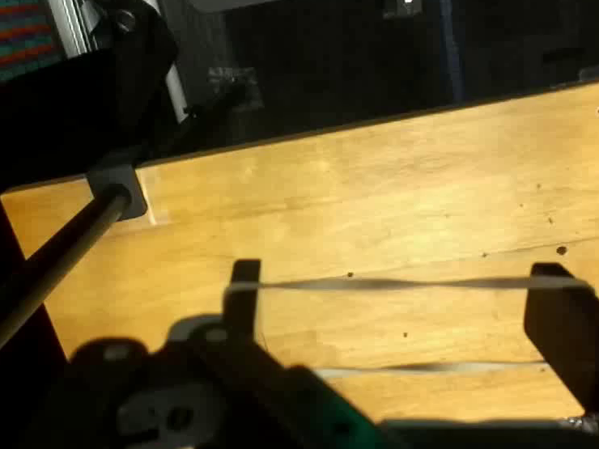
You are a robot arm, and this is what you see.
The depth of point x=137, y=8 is 4.8 ft.
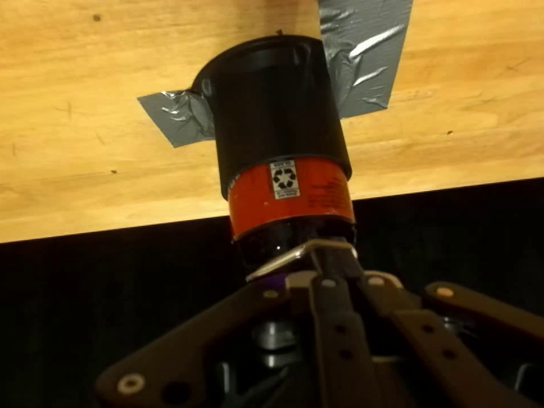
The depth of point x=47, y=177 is 1.2 ft.
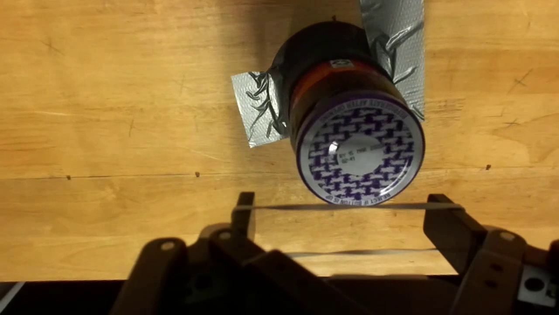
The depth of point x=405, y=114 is 0.5 ft.
